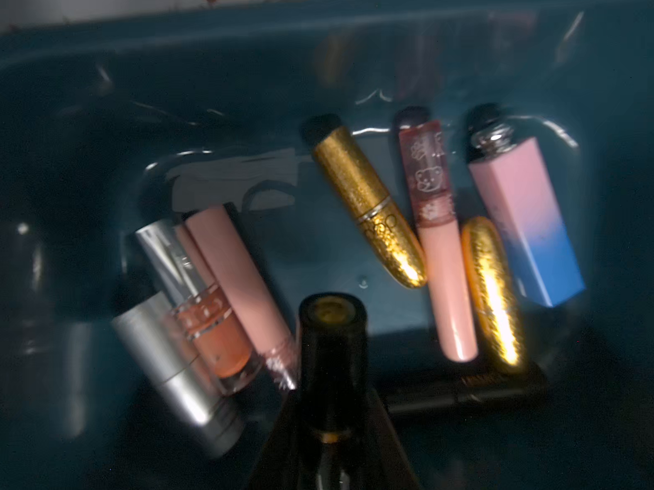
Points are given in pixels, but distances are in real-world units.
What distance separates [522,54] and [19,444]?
17.5 centimetres

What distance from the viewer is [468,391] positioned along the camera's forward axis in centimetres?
13.5

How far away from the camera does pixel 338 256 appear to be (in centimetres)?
13.5

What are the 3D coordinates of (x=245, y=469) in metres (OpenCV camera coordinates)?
(-0.035, 0.090, 0.120)

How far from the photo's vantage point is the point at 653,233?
121 millimetres

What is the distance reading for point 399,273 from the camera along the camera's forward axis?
0.407 ft

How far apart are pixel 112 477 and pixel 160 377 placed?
1.22 inches

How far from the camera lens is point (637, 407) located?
12.3 centimetres

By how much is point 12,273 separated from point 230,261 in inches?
2.33

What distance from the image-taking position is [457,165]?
128 mm

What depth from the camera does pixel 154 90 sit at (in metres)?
0.082

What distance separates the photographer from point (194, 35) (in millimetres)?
67

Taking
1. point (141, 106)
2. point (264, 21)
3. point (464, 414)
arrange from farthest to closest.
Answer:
point (464, 414) → point (141, 106) → point (264, 21)

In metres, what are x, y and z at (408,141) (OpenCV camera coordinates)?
(0.033, -0.039, 0.113)

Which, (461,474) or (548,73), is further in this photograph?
(461,474)

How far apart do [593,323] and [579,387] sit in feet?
0.105

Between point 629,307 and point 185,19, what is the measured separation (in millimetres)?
201

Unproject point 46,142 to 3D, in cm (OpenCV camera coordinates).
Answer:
(-7.4, -2.5, 7.4)

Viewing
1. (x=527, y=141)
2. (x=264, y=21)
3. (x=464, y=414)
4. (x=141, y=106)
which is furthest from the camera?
(x=464, y=414)

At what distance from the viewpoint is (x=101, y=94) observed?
0.075 m

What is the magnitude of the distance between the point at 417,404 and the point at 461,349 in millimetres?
32

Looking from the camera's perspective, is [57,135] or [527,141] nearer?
[57,135]

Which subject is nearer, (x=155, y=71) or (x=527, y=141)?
(x=155, y=71)
